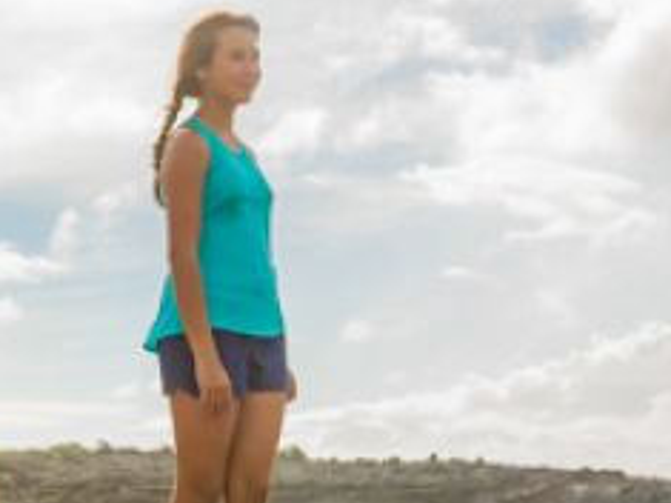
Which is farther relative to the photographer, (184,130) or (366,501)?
(366,501)

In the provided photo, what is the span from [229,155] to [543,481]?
64183 mm

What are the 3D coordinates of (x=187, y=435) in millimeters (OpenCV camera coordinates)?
(-538, 667, 5835)

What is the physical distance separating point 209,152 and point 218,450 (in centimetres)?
110

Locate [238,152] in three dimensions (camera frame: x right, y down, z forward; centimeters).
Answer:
(-37, -38, 618)

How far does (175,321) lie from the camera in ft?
19.5

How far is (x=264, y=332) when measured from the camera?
5.98 meters

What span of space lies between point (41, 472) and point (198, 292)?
51.1 meters

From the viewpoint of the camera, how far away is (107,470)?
5553 centimetres

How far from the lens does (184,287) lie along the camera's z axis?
5808 millimetres

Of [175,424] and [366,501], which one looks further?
[366,501]

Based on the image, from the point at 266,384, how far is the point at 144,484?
153 ft

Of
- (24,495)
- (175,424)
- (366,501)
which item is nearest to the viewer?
(175,424)

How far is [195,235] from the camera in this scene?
5908 millimetres

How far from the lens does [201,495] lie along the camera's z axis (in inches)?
233

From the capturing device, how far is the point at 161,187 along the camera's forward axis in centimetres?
612

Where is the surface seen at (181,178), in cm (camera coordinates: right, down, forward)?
(-57, -27, 596)

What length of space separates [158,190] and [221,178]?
1.10ft

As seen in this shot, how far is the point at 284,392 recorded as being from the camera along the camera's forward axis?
607 cm

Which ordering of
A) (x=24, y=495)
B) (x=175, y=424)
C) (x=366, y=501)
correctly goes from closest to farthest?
(x=175, y=424) → (x=24, y=495) → (x=366, y=501)

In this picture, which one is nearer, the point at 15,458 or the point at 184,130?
the point at 184,130

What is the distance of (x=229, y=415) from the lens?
5831mm

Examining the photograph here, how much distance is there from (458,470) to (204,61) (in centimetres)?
6656
